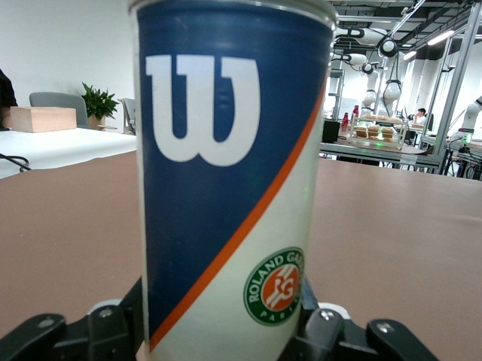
sideways and up-down gripper shift to the can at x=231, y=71 ... right by 0.8cm, up by 9.7cm
lens-to-can distance ... 6.9cm
